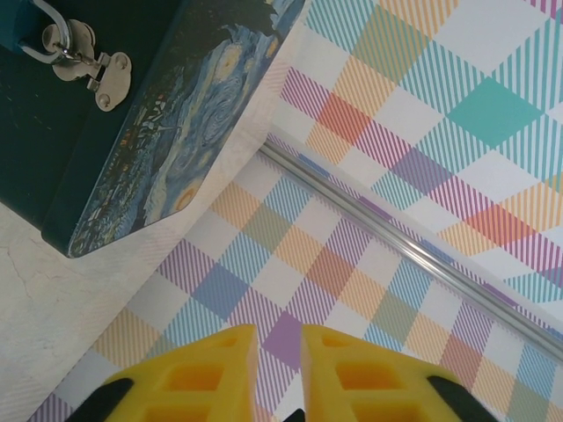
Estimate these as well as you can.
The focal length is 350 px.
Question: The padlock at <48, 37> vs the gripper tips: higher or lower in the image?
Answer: higher

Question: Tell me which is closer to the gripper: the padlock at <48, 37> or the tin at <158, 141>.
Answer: the tin

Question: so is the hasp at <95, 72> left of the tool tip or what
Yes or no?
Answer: yes

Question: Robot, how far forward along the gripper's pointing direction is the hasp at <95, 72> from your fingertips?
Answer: about 7.0cm

